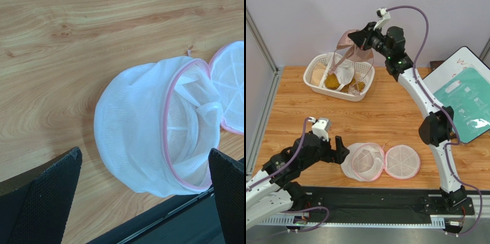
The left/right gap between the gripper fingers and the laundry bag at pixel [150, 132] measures 0.5 cm right.
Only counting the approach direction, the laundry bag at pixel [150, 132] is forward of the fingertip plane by 7.0 cm.
